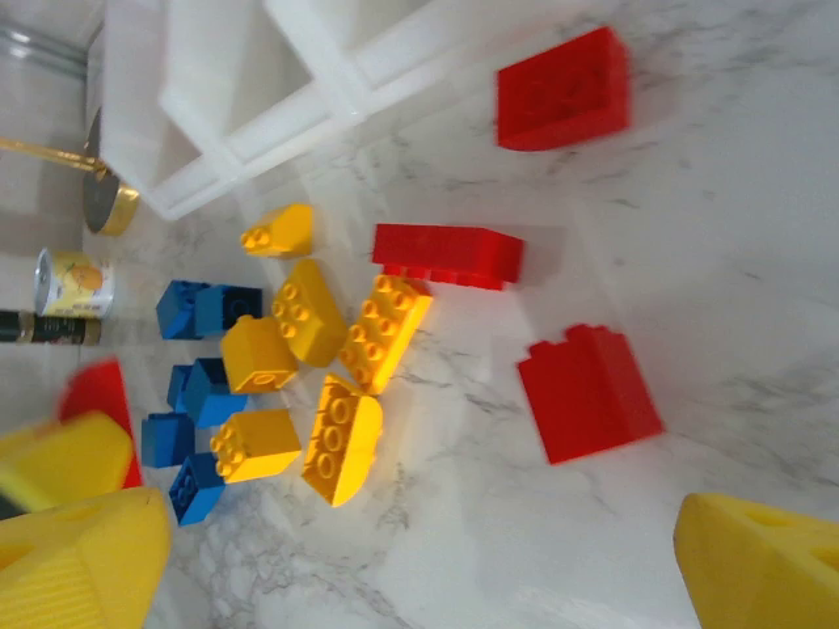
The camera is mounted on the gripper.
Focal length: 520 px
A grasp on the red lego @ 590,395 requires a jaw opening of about 4.1 cm.
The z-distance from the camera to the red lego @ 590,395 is 16.9 cm.
